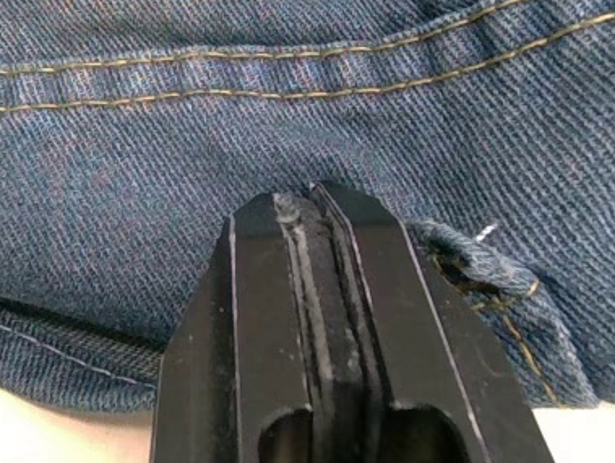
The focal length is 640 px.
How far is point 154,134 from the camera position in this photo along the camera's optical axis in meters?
0.099

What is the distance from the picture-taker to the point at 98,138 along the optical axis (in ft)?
0.324

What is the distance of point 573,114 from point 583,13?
1.5cm

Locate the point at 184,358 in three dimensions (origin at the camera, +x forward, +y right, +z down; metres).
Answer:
(0.062, -0.012, 0.012)

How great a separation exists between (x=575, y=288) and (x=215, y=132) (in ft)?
0.185

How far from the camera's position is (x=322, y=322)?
66 mm

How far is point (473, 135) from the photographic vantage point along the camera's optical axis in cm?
9.5

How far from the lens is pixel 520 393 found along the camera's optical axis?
0.062m

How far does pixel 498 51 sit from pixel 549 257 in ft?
0.098

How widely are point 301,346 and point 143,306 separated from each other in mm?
42

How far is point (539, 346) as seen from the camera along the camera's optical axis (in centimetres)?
9.1

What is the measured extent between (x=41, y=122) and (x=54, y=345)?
37 mm

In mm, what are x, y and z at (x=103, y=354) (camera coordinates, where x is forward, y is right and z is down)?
(104, -34, 21)

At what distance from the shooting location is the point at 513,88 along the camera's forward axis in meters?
0.091

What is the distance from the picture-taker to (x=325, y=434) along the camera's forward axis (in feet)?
0.204

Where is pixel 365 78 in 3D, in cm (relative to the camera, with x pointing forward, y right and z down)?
(9.9, 0.9, -2.4)

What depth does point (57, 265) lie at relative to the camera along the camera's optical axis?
9.4 centimetres
